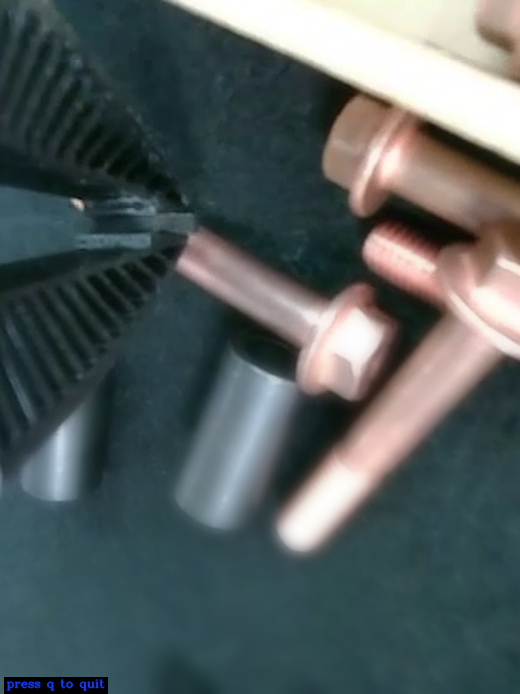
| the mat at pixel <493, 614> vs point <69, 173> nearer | point <69, 173> |
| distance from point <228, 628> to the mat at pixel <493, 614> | 6.8 centimeters |
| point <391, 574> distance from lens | 15.0 centimeters |
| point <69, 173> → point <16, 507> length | 14.4 centimeters |
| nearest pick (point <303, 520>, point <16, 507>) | point <303, 520> |
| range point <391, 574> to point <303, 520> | 2.1 centimeters |
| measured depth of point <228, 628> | 17.8 centimeters |
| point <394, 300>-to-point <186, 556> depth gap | 4.8 centimeters |
